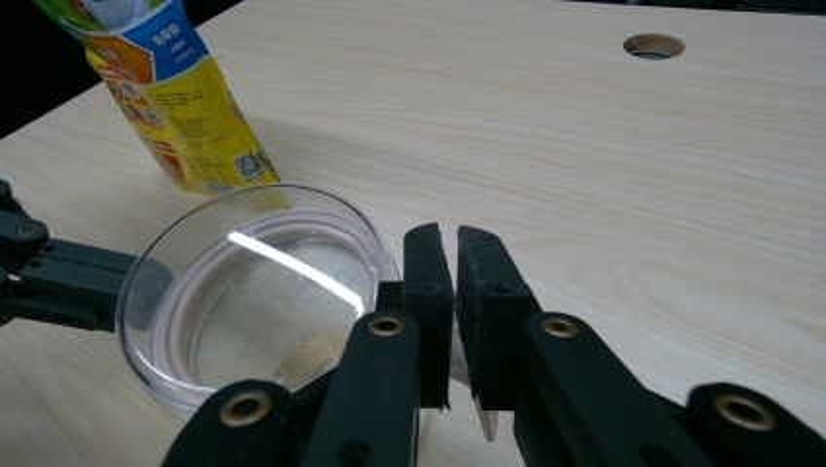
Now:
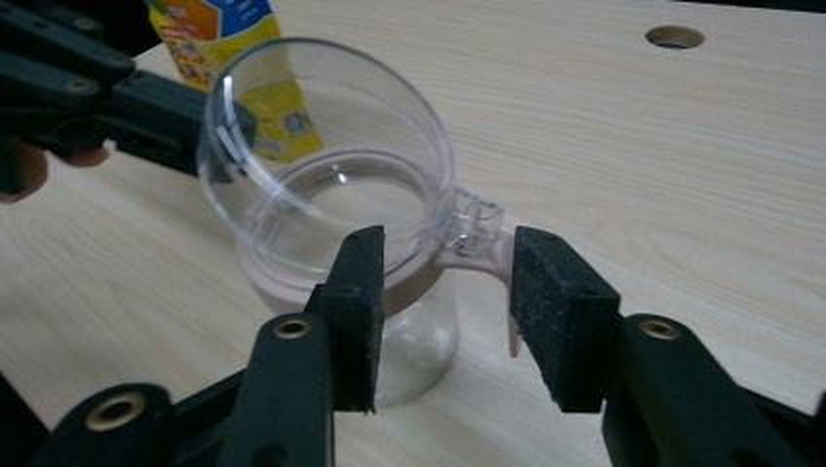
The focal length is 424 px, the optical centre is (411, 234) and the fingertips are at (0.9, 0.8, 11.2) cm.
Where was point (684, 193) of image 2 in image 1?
[672, 224]
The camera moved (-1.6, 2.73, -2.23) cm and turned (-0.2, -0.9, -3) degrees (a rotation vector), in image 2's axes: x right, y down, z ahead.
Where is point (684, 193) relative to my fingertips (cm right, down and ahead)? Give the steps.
Same point in image 1: (672, 224)
Lens distortion: small
Corrected for the turn = (672, 224) rotated by (0.2, 0.9, 3) degrees = (681, 236)
Shift in y = 236 − 193 = 43 px
Pixels from centre = 236 − 234 = 2 px
Depth = (focal length × move down − pixels from centre × move ahead) ÷ shift = (424 × 2.73 − 2 × (-2.23)) ÷ 43 = (1157.52 − (-4.46)) ÷ 43 = 1161.98 ÷ 43 = 27.0 cm
Right of the camera ≈ 17.6 cm
Down from the camera ≈ -2.6 cm
From the fingertips = (right, down, depth) − fingertips = (17.6, -2.6, 27.0) − (0.9, 0.8, 11.2) = (16.7, -3.4, 15.8) cm
Between the fingers? no
